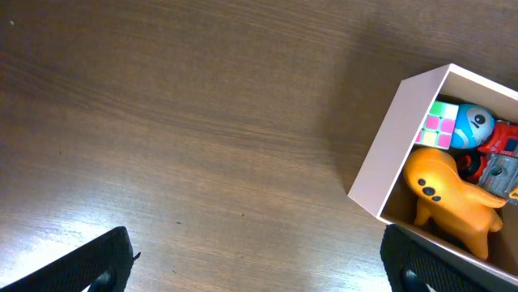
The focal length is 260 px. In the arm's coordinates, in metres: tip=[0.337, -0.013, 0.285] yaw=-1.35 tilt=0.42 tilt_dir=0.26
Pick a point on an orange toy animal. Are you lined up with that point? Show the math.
Orange toy animal: at (454, 202)
Going straight down, the gripper lands at: (263, 162)
Gap right in the picture ≈ 0.237 m
Gap up in the picture ≈ -0.039 m
Picture right, in the arm's axes = (cos(yaw), sin(yaw)) = (cos(-1.35), sin(-1.35)) = (0.219, -0.976)
Picture up, in the arm's axes = (-sin(yaw), cos(yaw)) = (0.976, 0.219)
Move = gap right * picture right + gap up * picture up = 0.237 * (0.219, -0.976) + (-0.039) * (0.976, 0.219) = (0.014, -0.240) m
New position = tip + move = (0.337, -0.013) + (0.014, -0.240) = (0.351, -0.253) m
Distance to move = sqrt(0.014^2 + (-0.240)^2) = 0.240 m
Lined up (within 0.02 m)? 0.240 >= 0.02, so no
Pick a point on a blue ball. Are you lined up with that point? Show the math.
Blue ball: at (475, 121)
Going straight down, the gripper lands at: (263, 162)
Gap right in the picture ≈ 0.266 m
Gap up in the picture ≈ 0.061 m
Picture right, in the arm's axes = (cos(yaw), sin(yaw)) = (cos(-1.35), sin(-1.35)) = (0.219, -0.976)
Picture up, in the arm's axes = (-sin(yaw), cos(yaw)) = (0.976, 0.219)
Move = gap right * picture right + gap up * picture up = 0.266 * (0.219, -0.976) + 0.061 * (0.976, 0.219) = (0.118, -0.246) m
New position = tip + move = (0.337, -0.013) + (0.118, -0.246) = (0.455, -0.259) m
Distance to move = sqrt(0.118^2 + (-0.246)^2) = 0.273 m
Lined up (within 0.02 m)? 0.273 >= 0.02, so no
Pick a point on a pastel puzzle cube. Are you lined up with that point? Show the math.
Pastel puzzle cube: at (438, 126)
Going straight down, the gripper lands at: (263, 162)
Gap right in the picture ≈ 0.221 m
Gap up in the picture ≈ 0.054 m
Picture right, in the arm's axes = (cos(yaw), sin(yaw)) = (cos(-1.35), sin(-1.35)) = (0.219, -0.976)
Picture up, in the arm's axes = (-sin(yaw), cos(yaw)) = (0.976, 0.219)
Move = gap right * picture right + gap up * picture up = 0.221 * (0.219, -0.976) + 0.054 * (0.976, 0.219) = (0.101, -0.204) m
New position = tip + move = (0.337, -0.013) + (0.101, -0.204) = (0.438, -0.217) m
Distance to move = sqrt(0.101^2 + (-0.204)^2) = 0.228 m
Lined up (within 0.02 m)? 0.228 >= 0.02, so no
